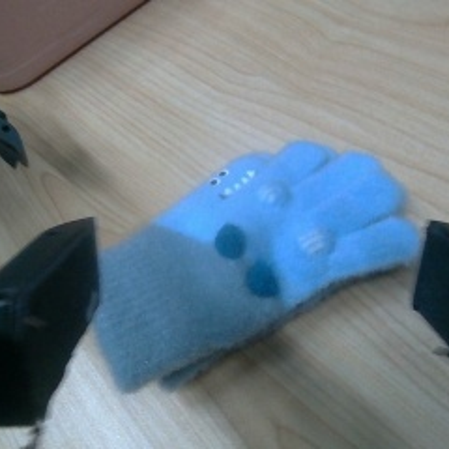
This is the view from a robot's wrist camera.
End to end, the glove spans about 13.0 cm.
